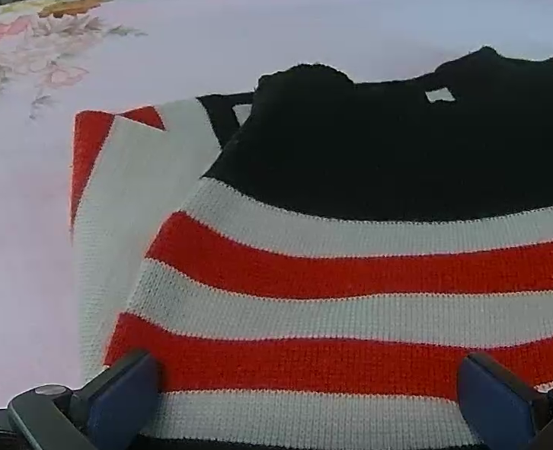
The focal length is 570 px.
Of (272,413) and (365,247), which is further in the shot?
(365,247)

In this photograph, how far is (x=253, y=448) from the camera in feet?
0.434

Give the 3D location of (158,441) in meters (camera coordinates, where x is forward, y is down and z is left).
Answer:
(0.131, 0.053, 0.030)

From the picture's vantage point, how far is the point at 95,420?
0.102 meters

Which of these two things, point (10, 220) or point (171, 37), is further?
point (171, 37)

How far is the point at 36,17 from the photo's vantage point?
38.9 cm

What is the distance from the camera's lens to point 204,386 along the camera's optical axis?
0.145 meters

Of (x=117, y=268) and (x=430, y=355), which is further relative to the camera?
(x=117, y=268)

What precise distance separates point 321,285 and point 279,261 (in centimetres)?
1.5

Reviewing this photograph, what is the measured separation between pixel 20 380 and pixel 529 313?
0.154 metres

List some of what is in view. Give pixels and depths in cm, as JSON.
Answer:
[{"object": "small knit sweater", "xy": [463, 233], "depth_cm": 18.5}]

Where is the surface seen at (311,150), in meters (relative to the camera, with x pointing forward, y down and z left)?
(0.215, -0.028, -0.013)

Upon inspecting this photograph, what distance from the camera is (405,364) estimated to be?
14.8 centimetres

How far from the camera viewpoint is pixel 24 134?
0.265m

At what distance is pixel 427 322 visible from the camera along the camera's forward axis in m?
0.156

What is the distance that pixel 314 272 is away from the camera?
0.169 meters

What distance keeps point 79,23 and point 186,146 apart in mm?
208

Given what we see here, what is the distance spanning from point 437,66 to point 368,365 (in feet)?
0.678
